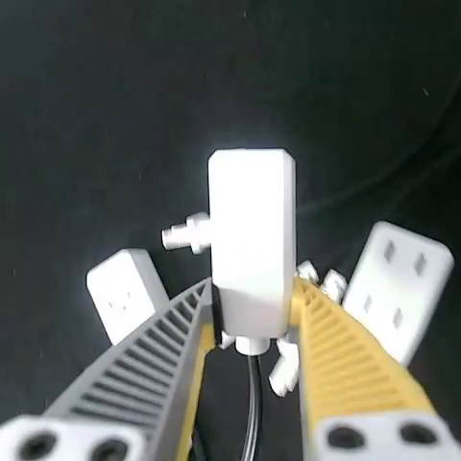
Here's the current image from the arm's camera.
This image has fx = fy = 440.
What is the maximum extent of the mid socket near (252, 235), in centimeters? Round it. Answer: I'd put the mid socket near (252, 235) at 5 centimeters.
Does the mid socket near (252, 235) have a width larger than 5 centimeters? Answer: no
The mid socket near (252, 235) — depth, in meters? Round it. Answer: Maybe 0.12 meters.
